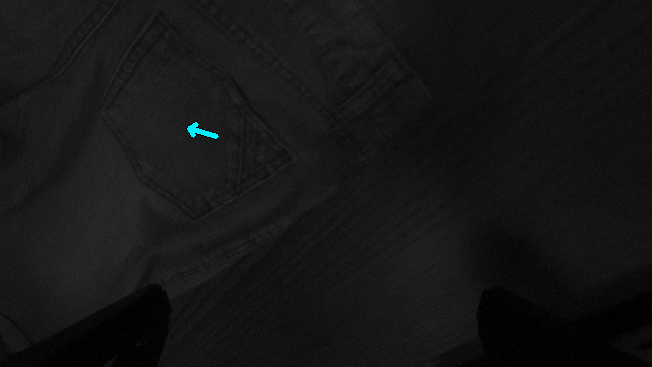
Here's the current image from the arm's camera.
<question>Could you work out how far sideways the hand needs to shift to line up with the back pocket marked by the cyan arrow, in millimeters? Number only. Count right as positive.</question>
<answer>-104</answer>
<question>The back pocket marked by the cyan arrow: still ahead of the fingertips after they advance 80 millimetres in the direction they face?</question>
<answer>Yes.</answer>
